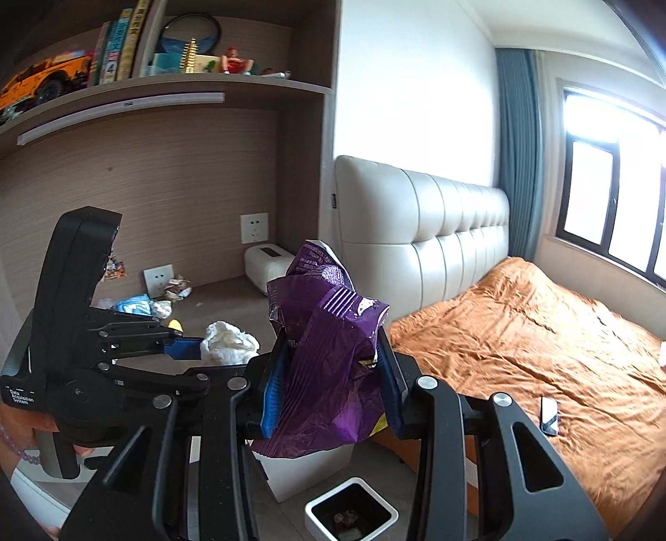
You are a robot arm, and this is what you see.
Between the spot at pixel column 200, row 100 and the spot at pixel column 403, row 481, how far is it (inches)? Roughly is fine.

55 in

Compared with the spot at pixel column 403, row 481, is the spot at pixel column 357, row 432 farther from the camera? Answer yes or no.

no

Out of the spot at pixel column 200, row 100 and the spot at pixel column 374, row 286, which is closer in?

the spot at pixel column 200, row 100

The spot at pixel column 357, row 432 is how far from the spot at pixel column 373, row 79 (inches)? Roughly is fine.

42 in

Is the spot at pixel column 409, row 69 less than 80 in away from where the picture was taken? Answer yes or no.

yes

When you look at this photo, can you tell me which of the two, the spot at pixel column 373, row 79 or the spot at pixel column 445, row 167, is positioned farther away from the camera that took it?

the spot at pixel column 445, row 167

